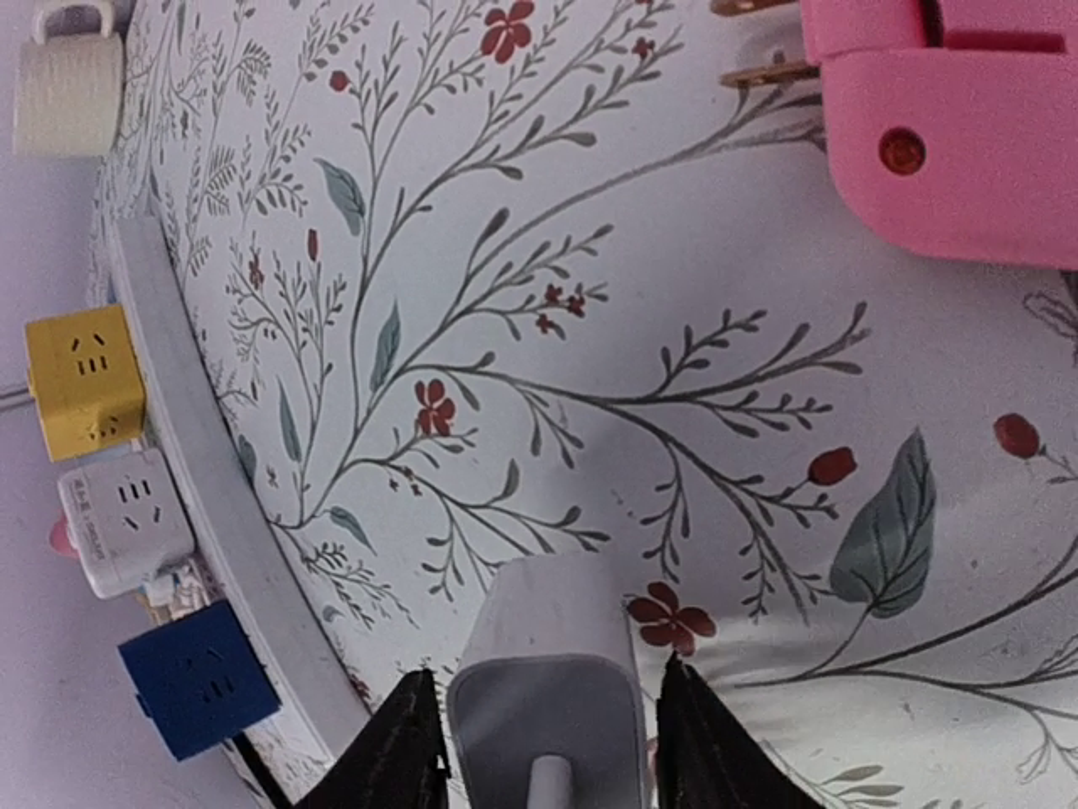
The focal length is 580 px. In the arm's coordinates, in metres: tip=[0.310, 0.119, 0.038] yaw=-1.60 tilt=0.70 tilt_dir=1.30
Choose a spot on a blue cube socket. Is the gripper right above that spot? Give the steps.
Blue cube socket: at (204, 690)
Where the gripper would land: (549, 695)
Error right in the image ≈ -0.173 m
Error up in the image ≈ -0.100 m
Image right, in the arm's axes = (cos(yaw), sin(yaw)) = (cos(-1.60), sin(-1.60)) = (-0.029, -1.000)
Image up, in the arm's axes = (-sin(yaw), cos(yaw)) = (1.000, -0.029)
Move = error right · image right + error up · image up = -0.173 · (-0.029, -1.000) + (-0.100) · (1.000, -0.029) = (-0.095, 0.176) m
Target = tip + move = (0.310, 0.119) + (-0.095, 0.176) = (0.215, 0.295) m
Length of the move = √((-0.095)² + 0.176²) = 0.200 m
Lined up (within 0.02 m)? 0.200 ≥ 0.02, so no
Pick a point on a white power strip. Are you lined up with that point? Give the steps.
White power strip: at (238, 546)
Where the gripper would land: (549, 695)
Error right in the image ≈ -0.186 m
Error up in the image ≈ -0.045 m (measured parallel to the ground, though from here the point appears above the landing spot)
Image right, in the arm's axes = (cos(yaw), sin(yaw)) = (cos(-1.60), sin(-1.60)) = (-0.029, -1.000)
Image up, in the arm's axes = (-sin(yaw), cos(yaw)) = (1.000, -0.029)
Move = error right · image right + error up · image up = -0.186 · (-0.029, -1.000) + (-0.045) · (1.000, -0.029) = (-0.040, 0.187) m
Target = tip + move = (0.310, 0.119) + (-0.040, 0.187) = (0.270, 0.306) m
Length of the move = √((-0.040)² + 0.187²) = 0.191 m
Lined up (within 0.02 m)? 0.191 ≥ 0.02, so no
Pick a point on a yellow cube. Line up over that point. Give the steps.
Yellow cube: at (88, 388)
Where the gripper would land: (549, 695)
Error right in the image ≈ -0.262 m
Error up in the image ≈ 0.026 m
Image right, in the arm's axes = (cos(yaw), sin(yaw)) = (cos(-1.60), sin(-1.60)) = (-0.029, -1.000)
Image up, in the arm's axes = (-sin(yaw), cos(yaw)) = (1.000, -0.029)
Move = error right · image right + error up · image up = -0.262 · (-0.029, -1.000) + 0.026 · (1.000, -0.029) = (0.034, 0.261) m
Target = tip + move = (0.310, 0.119) + (0.034, 0.261) = (0.344, 0.380) m
Length of the move = √(0.034² + 0.261²) = 0.263 m
Already lined up (within 0.02 m)? 0.263 ≥ 0.02, so no
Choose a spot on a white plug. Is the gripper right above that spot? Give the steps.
White plug: at (128, 530)
Where the gripper would land: (549, 695)
Error right in the image ≈ -0.220 m
Error up in the image ≈ -0.035 m (measured parallel to the ground, though from here the point appears above the landing spot)
Image right, in the arm's axes = (cos(yaw), sin(yaw)) = (cos(-1.60), sin(-1.60)) = (-0.029, -1.000)
Image up, in the arm's axes = (-sin(yaw), cos(yaw)) = (1.000, -0.029)
Move = error right · image right + error up · image up = -0.220 · (-0.029, -1.000) + (-0.035) · (1.000, -0.029) = (-0.029, 0.221) m
Target = tip + move = (0.310, 0.119) + (-0.029, 0.221) = (0.281, 0.340) m
Length of the move = √((-0.029)² + 0.221²) = 0.223 m
Lined up (within 0.02 m)? 0.223 ≥ 0.02, so no
